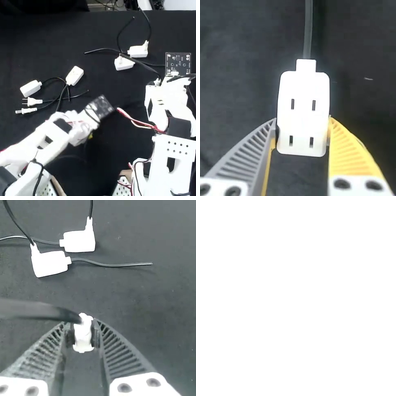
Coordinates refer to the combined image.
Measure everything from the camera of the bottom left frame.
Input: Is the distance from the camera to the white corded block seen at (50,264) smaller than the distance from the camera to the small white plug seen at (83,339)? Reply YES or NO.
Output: NO.
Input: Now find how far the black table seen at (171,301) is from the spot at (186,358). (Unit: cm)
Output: Somewhere around 8 centimeters.
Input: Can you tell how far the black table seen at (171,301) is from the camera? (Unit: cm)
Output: I'd say 27 centimeters.
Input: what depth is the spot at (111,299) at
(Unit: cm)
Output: I'd say 27 centimeters.
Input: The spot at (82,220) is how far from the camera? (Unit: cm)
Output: 31 centimeters, roughly.
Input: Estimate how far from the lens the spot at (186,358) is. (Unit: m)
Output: Looks like 0.25 meters.
